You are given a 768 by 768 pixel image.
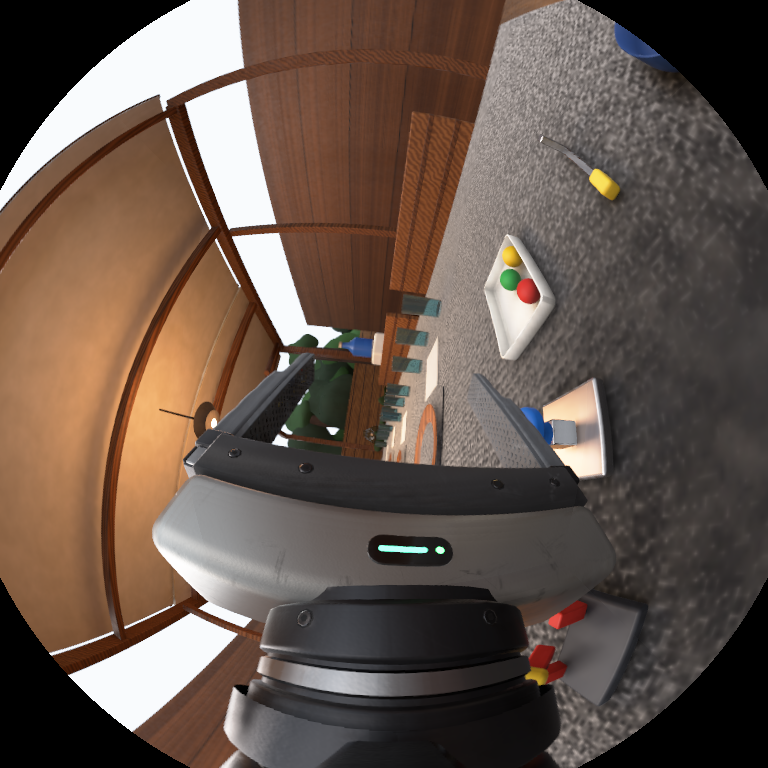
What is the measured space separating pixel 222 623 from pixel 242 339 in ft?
14.179

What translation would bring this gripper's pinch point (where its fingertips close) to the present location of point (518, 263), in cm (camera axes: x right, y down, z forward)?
(20.1, -18.1, 12.6)

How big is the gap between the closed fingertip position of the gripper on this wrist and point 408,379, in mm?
1634

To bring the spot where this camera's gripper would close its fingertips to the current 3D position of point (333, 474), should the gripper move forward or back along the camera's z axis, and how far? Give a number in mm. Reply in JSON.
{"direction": "back", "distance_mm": 138}

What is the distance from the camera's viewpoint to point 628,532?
114 mm

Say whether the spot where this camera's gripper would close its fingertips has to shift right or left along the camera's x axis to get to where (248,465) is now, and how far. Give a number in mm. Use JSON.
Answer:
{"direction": "left", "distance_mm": 47}

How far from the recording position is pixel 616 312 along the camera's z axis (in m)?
0.163

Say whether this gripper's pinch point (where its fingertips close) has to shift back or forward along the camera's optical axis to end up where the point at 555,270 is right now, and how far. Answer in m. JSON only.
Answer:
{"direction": "forward", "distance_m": 0.052}

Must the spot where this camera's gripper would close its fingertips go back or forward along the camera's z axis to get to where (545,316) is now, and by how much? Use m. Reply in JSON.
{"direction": "forward", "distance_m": 0.071}

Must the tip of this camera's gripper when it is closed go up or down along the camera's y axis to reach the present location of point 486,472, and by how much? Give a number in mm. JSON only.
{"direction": "down", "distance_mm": 35}

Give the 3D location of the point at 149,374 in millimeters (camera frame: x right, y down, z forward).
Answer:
(-2714, -110, 2130)

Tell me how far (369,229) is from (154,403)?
3.363 meters

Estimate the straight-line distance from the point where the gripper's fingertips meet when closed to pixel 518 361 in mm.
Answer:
251

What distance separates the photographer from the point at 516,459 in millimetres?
119

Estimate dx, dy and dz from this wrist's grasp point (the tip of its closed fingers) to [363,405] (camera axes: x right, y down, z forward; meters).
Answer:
(-0.635, 0.665, 7.694)

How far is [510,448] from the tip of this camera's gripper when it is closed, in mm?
110

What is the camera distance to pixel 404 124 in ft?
8.362

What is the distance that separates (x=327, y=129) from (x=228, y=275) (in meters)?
2.946

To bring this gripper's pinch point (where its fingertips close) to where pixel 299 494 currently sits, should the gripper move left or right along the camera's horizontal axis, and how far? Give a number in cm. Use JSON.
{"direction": "left", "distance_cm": 2.9}

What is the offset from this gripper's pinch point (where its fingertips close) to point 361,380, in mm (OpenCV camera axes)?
(-721, -105, 7992)
